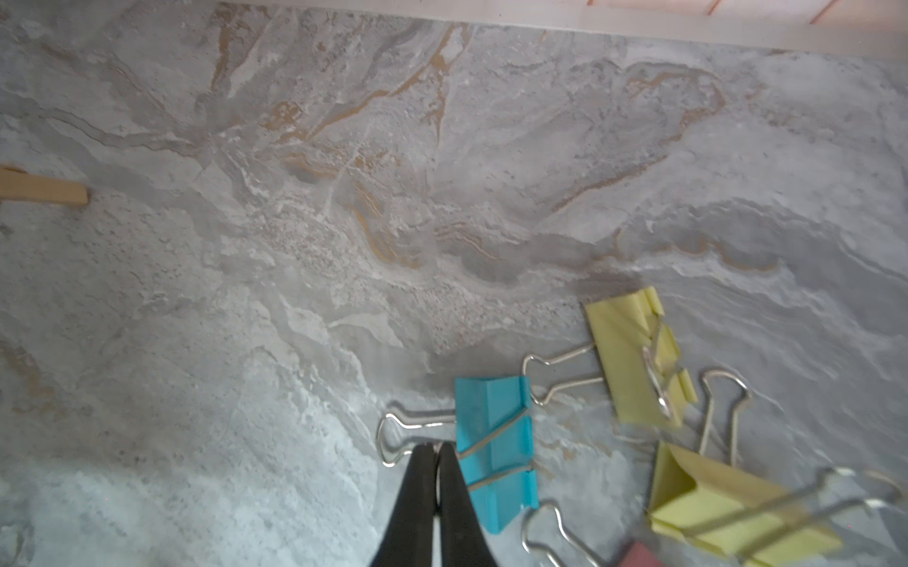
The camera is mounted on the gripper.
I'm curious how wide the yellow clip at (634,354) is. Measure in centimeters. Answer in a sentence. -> The real-world width of the yellow clip at (634,354) is close to 3.3 centimeters.
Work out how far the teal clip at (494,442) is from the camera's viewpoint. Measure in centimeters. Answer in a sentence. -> In this image, the depth of the teal clip at (494,442) is roughly 13.4 centimeters.
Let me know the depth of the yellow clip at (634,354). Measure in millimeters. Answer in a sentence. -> The yellow clip at (634,354) has a depth from the camera of 137 millimeters.
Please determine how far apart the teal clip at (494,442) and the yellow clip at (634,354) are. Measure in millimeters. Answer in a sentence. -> The real-world distance between the teal clip at (494,442) and the yellow clip at (634,354) is approximately 70 millimeters.
